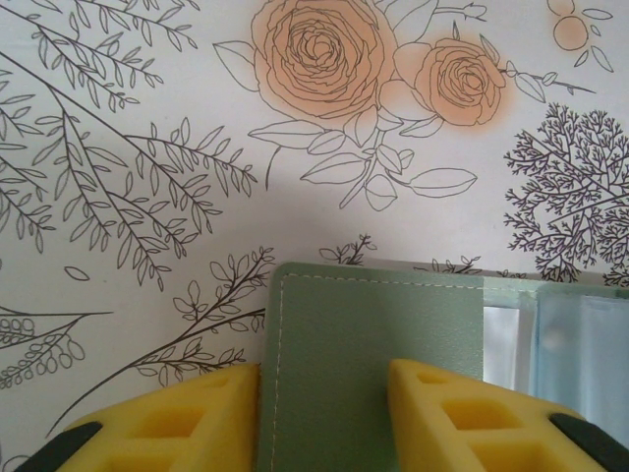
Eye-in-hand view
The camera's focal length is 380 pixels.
Query: I'd like the distance from the camera to the surface at (74, 271).
Result: Around 8.9 cm.
Query: camera to the surface at (447, 153) distance pls
Result: 10.8 cm, roughly.
Query: Is the card holder at (364, 344) less than 6 cm out from the lens? Yes or no?
Result: no
Query: How far is the surface at (304, 453) from me, looking through this camera?
Result: That's 9.2 cm.
Query: Give an estimate of the distance between the card holder at (364, 344) and the surface at (74, 271).
Result: Looks like 7.2 cm.
Query: Straight-line distance, the surface at (2, 292) to the surface at (304, 453)?
Result: The distance is about 7.9 cm.
Query: How far is the surface at (46, 70) from me, looking through this camera?
Result: 9.1 cm or so.
Query: So how far away from us is the surface at (294, 296) in this picture?
Result: It's 9.6 cm away.
